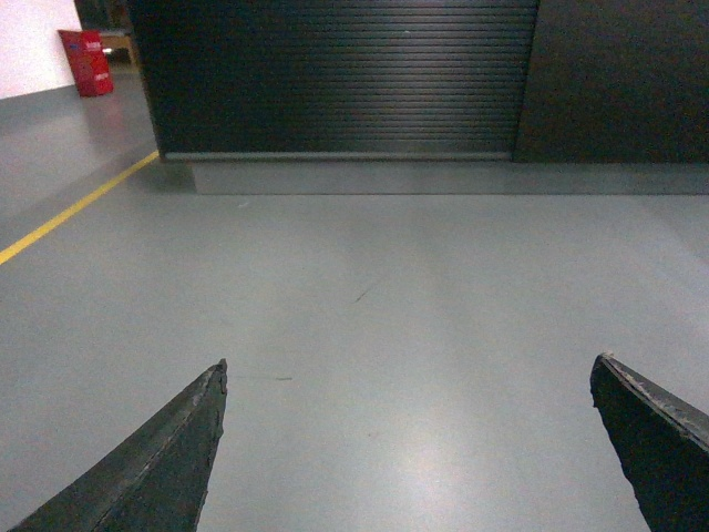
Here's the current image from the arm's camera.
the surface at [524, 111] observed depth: 154.8 cm.
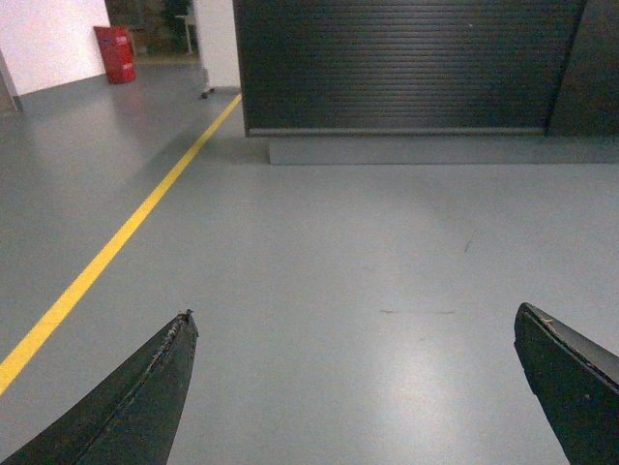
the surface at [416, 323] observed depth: 91.3 cm.
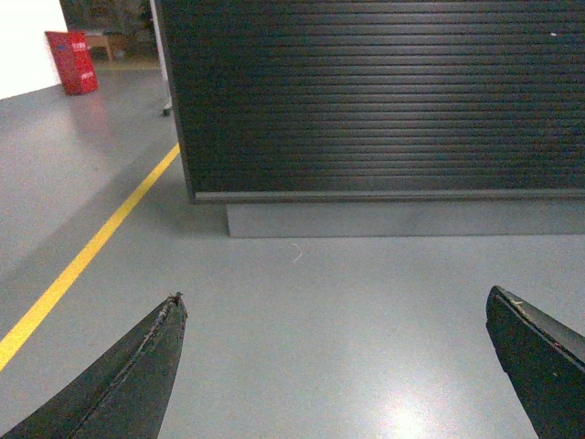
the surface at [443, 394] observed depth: 70.6 cm.
